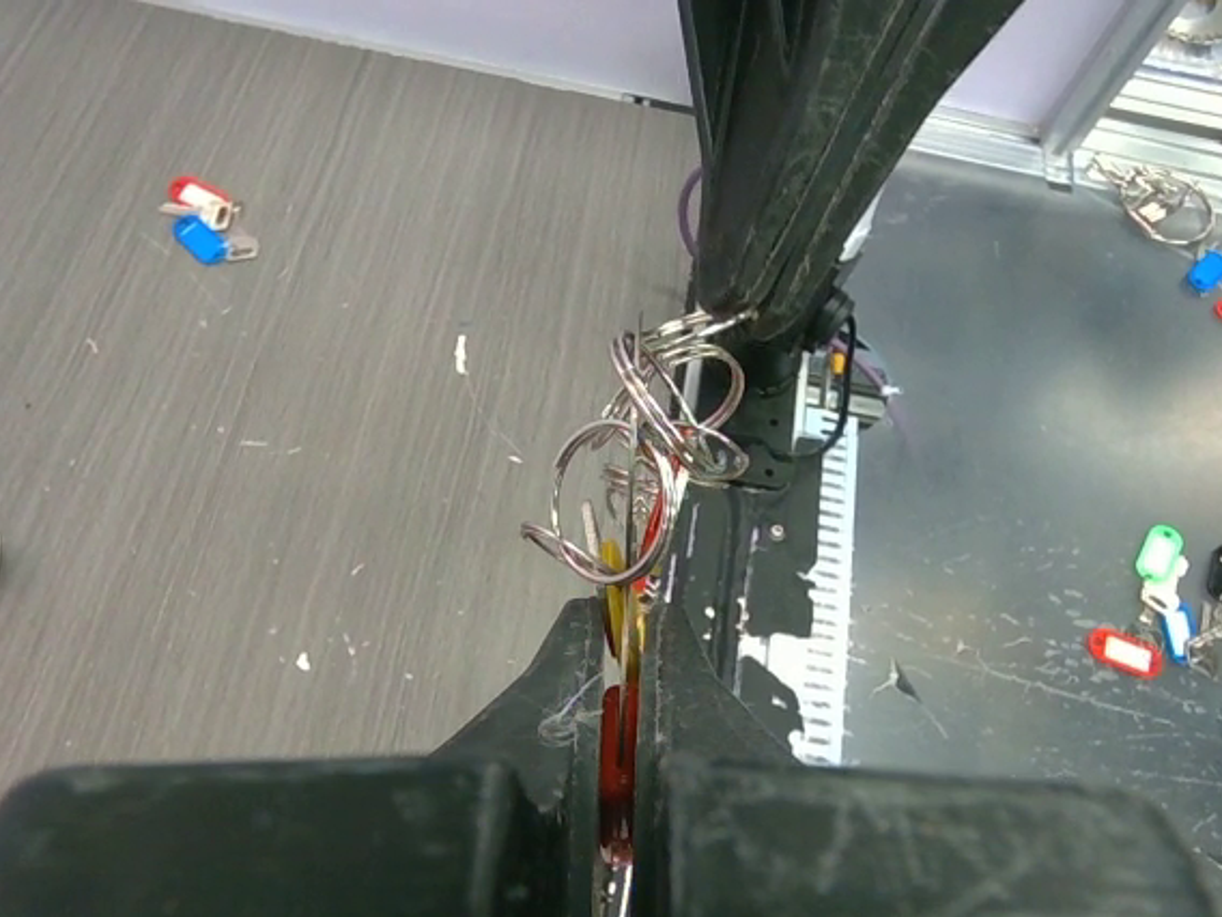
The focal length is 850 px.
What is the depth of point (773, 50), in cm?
13.0
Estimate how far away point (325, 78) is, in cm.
68.6
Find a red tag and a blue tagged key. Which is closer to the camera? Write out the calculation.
Red tag: pixel (1117, 651), depth ≈ 55.3 cm
Blue tagged key: pixel (1210, 270), depth ≈ 69.1 cm
Compare the depths: 55.3 < 69.1
Closer to the camera: red tag
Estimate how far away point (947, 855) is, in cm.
3.3
